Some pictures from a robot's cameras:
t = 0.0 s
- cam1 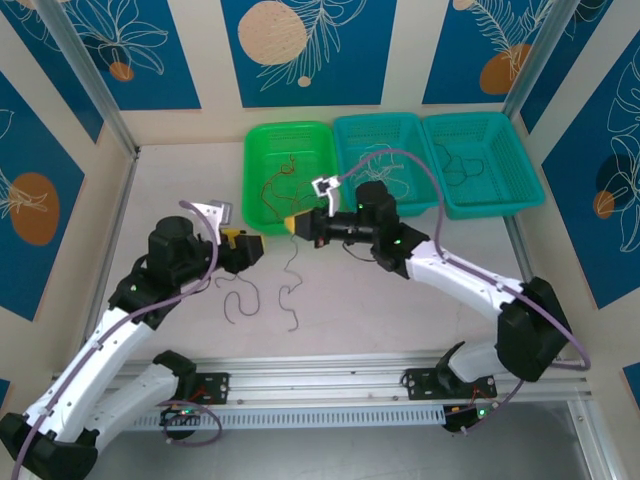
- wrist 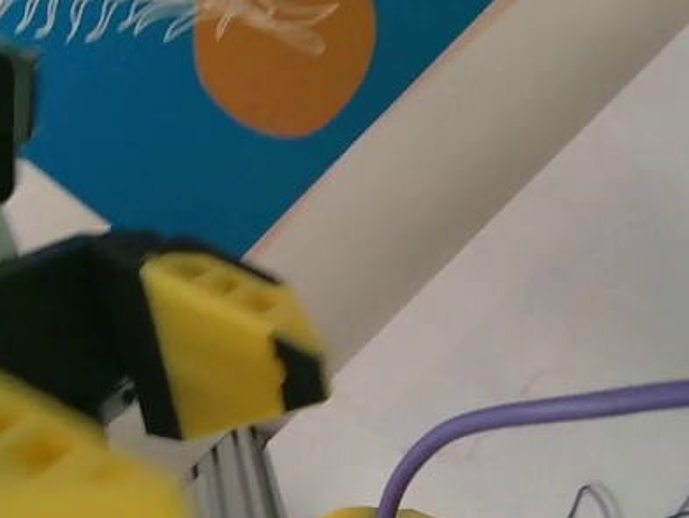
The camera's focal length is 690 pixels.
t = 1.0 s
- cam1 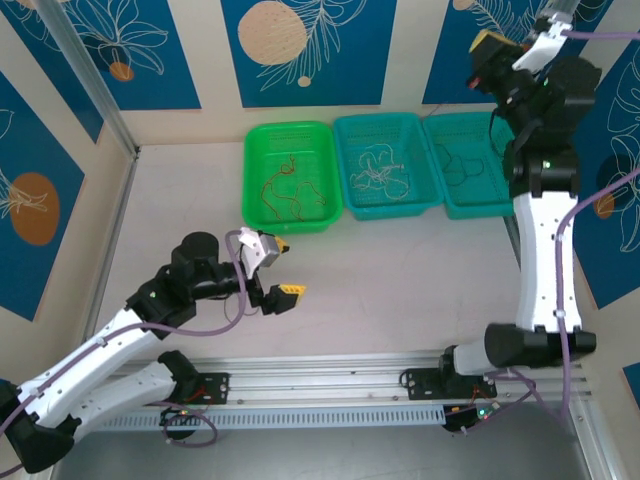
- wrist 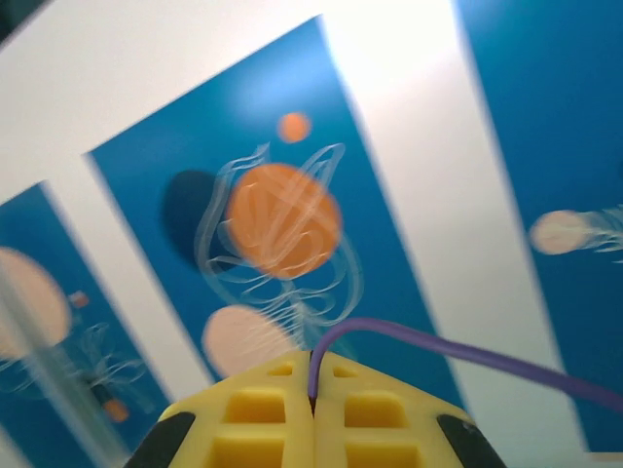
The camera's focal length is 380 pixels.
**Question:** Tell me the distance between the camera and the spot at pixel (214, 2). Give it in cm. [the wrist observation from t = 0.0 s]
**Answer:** 57.6

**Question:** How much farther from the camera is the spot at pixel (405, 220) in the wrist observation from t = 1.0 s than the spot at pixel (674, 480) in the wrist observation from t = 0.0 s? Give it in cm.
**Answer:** 9.7

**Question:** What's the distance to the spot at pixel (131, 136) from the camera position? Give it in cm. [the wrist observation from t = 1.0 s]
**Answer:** 53.9

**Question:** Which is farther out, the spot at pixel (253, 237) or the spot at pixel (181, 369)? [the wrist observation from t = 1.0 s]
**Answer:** spot at pixel (181, 369)

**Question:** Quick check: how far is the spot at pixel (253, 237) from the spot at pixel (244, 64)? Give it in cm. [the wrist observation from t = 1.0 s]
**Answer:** 22.1

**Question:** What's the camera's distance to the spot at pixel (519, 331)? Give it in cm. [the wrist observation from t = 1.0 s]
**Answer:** 45.6

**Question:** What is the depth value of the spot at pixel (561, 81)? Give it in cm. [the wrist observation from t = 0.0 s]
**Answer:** 67.8

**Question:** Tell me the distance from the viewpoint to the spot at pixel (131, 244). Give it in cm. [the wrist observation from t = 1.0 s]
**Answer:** 62.1

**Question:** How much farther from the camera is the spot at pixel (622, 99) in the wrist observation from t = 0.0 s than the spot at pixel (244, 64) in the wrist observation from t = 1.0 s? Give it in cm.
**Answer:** 17.4

